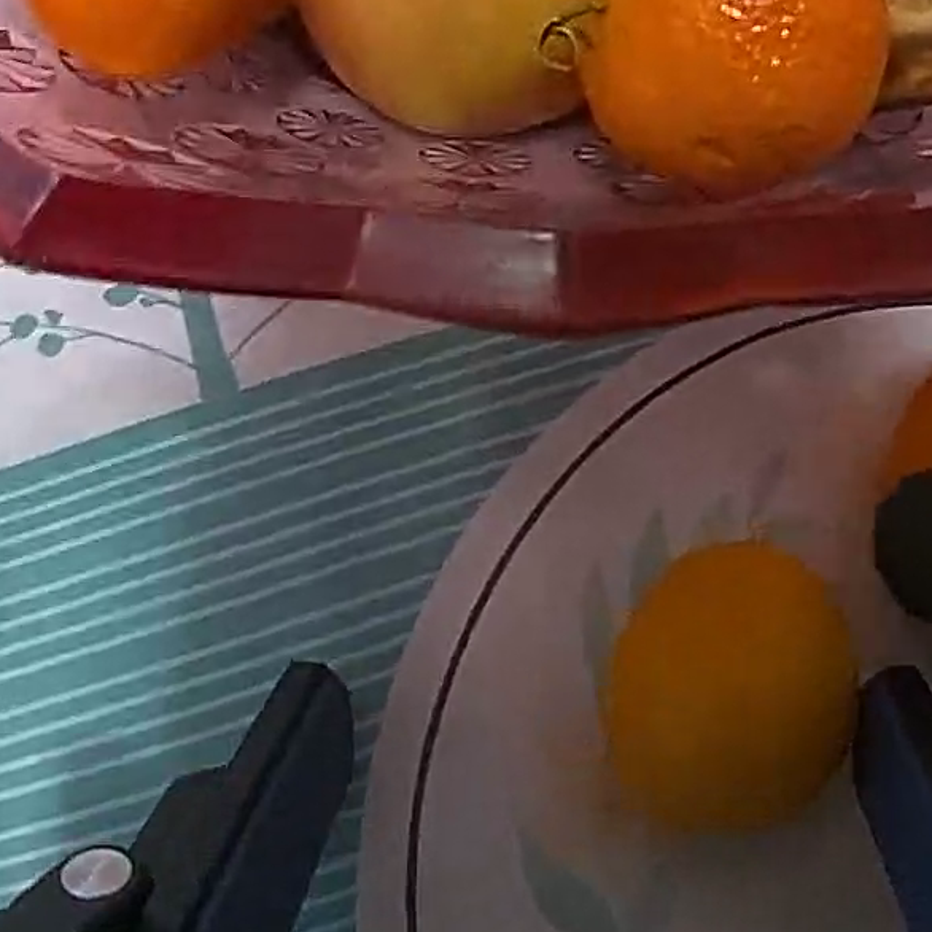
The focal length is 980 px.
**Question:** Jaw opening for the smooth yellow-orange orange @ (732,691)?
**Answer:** About 29 millimetres.

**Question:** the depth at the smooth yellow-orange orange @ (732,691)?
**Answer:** About 104 millimetres.

